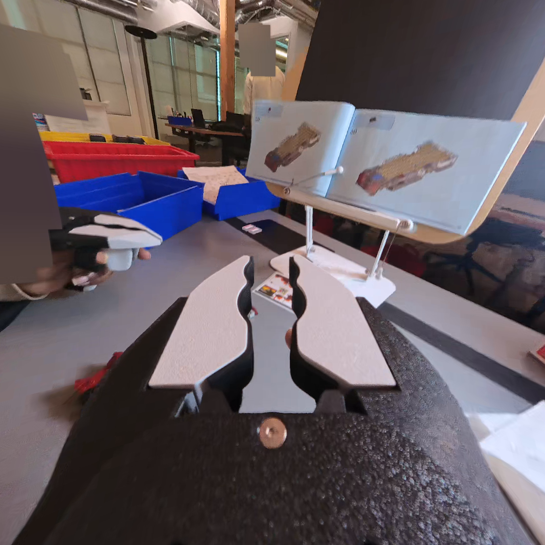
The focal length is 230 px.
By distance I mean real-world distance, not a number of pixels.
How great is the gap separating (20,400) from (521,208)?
1.958 meters

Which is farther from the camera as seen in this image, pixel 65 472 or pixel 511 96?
pixel 511 96

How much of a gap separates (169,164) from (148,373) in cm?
87.3

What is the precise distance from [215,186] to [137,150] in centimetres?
43.7

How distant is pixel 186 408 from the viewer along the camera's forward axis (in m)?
0.060

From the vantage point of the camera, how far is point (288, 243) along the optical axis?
58.9cm

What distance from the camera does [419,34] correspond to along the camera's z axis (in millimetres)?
282

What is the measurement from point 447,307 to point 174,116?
13.802 ft

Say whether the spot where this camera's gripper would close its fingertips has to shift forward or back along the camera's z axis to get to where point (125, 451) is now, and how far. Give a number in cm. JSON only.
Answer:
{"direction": "back", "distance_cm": 9.7}

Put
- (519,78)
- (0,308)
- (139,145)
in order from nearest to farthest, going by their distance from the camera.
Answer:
(519,78)
(0,308)
(139,145)

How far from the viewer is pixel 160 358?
6.9cm

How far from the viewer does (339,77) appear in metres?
0.335

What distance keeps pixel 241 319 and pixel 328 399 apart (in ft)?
0.129

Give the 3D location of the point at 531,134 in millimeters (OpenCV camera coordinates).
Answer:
(279, -149, 247)

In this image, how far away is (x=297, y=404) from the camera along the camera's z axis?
0.814 ft

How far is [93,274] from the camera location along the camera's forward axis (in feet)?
0.988

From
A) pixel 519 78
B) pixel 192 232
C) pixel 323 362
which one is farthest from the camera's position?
pixel 192 232

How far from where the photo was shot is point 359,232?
2.111m

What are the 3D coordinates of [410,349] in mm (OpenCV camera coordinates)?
(44, 24, 73)

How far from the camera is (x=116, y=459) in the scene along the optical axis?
4.6cm

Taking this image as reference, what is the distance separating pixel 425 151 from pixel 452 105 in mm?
54

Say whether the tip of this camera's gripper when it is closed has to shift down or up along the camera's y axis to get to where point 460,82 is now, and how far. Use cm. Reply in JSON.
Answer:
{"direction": "up", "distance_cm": 21.4}

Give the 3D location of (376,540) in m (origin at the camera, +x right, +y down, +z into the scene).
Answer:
(0.017, 0.043, 0.037)

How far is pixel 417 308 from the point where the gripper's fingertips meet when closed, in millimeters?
383

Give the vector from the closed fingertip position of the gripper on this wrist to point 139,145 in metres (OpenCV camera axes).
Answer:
(-0.528, -0.495, 0.764)

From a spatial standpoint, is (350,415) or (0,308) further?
(0,308)

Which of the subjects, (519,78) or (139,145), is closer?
(519,78)
